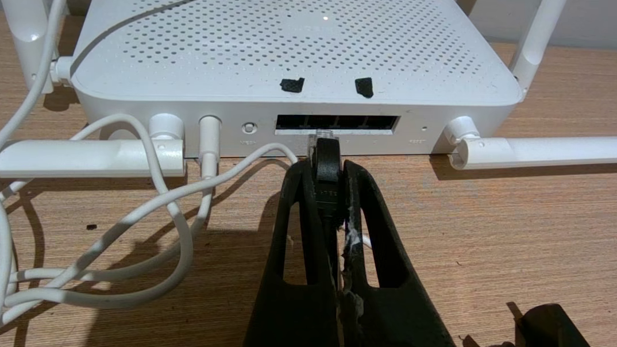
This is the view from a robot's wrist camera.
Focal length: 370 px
* **distance from camera to pixel (43, 265):** 12.4 centimeters
* **pixel (348, 188) camera range:** 10.7 centimeters
* **pixel (166, 326) camera depth:** 11.9 centimeters
* **pixel (79, 77) compared to pixel (419, 40), nearer:** Pixel (79, 77)
